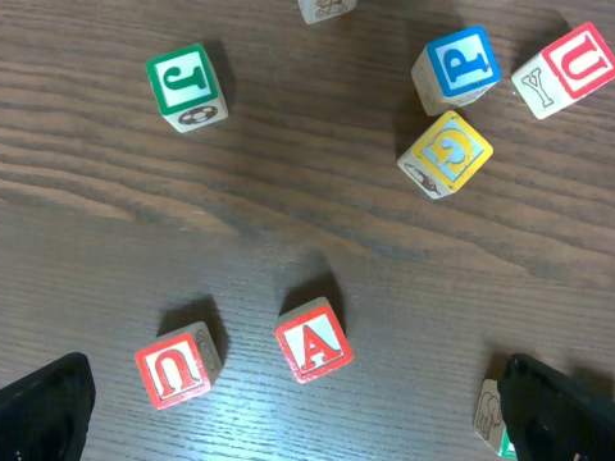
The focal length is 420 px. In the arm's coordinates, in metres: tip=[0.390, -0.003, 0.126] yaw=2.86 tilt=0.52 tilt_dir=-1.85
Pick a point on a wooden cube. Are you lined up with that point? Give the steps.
Wooden cube: at (180, 363)
Where the gripper would land: (290, 313)
Offset right in the image ≈ -0.053 m
Offset up in the image ≈ -0.024 m
Image right, in the arm's axes = (cos(yaw), sin(yaw)) = (cos(2.86), sin(2.86)) = (-0.961, 0.278)
Image up, in the arm's axes = (-sin(yaw), cos(yaw)) = (-0.278, -0.961)
Move = offset right · image right + offset up · image up = -0.053 · (-0.961, 0.278) + (-0.024) · (-0.278, -0.961) = (0.058, 0.008) m
Target = tip + move = (0.390, -0.003) + (0.058, 0.008) = (0.448, 0.005) m
Distance to move = √(0.058² + 0.008²) = 0.059 m
Lined up (within 0.02 m)? 0.059 ≥ 0.02, so no
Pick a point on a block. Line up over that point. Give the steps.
Block: at (575, 64)
Where the gripper would land: (290, 313)
Offset right in the image ≈ 0.138 m
Offset up in the image ≈ 0.124 m
Image right, in the arm's axes = (cos(yaw), sin(yaw)) = (cos(2.86), sin(2.86)) = (-0.961, 0.278)
Image up, in the arm's axes = (-sin(yaw), cos(yaw)) = (-0.278, -0.961)
Move = offset right · image right + offset up · image up = 0.138 · (-0.961, 0.278) + 0.124 · (-0.278, -0.961) = (-0.167, -0.081) m
Target = tip + move = (0.390, -0.003) + (-0.167, -0.081) = (0.223, -0.084) m
Distance to move = √((-0.167)² + (-0.081)²) = 0.186 m
Already lined up (within 0.02 m)? 0.186 ≥ 0.02, so no
